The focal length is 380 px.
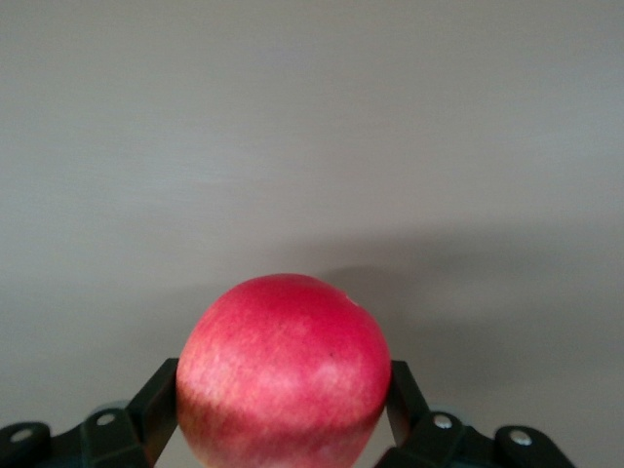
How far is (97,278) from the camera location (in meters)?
0.22

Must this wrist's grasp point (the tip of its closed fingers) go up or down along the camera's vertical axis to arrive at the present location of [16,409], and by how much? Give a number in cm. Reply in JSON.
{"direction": "down", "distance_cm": 4.3}

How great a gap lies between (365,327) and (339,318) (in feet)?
0.04

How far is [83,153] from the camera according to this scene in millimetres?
218

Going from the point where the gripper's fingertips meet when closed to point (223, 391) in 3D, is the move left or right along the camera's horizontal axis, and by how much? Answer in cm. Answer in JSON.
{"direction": "left", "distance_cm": 1.8}

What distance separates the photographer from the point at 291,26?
21.2 cm

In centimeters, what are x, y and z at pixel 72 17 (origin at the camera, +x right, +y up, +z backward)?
(-13.9, 12.5, -21.4)

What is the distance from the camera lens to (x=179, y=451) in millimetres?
220

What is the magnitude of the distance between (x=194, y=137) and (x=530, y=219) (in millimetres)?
199

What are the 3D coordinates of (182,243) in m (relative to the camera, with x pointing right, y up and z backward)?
(-0.076, -0.004, -0.218)

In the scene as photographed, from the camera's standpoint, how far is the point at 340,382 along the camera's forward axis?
119 millimetres

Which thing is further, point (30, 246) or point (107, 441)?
point (30, 246)

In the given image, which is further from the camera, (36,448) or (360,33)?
(360,33)

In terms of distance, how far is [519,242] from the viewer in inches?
8.47

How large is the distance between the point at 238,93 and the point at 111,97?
0.07 m

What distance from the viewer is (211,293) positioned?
0.717 feet

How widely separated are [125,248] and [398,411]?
0.17 m

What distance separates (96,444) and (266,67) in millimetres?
192

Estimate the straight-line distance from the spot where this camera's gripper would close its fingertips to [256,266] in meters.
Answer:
0.07

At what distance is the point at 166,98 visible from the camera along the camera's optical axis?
0.22m

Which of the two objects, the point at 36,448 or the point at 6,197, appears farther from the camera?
the point at 6,197

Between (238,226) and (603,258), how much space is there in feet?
0.69

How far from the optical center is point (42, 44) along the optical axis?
0.21 m

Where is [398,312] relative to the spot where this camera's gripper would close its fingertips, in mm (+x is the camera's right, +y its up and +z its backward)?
(59, 15, -55)

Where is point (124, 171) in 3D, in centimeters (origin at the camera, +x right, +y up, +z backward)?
(-11.0, 3.7, -21.8)
